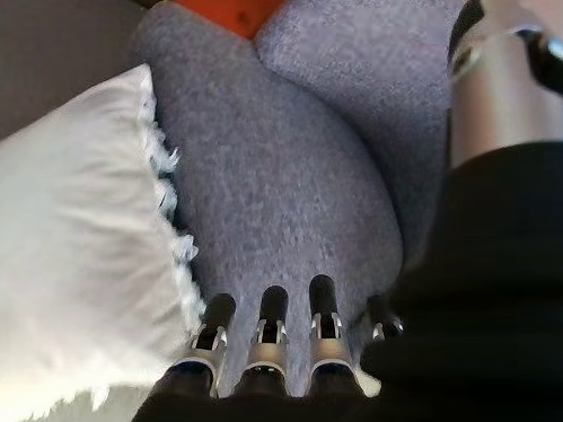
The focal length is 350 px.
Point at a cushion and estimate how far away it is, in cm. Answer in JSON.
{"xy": [68, 293], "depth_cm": 35.7}
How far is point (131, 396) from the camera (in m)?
0.62
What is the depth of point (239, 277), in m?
0.43
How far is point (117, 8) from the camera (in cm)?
94.4
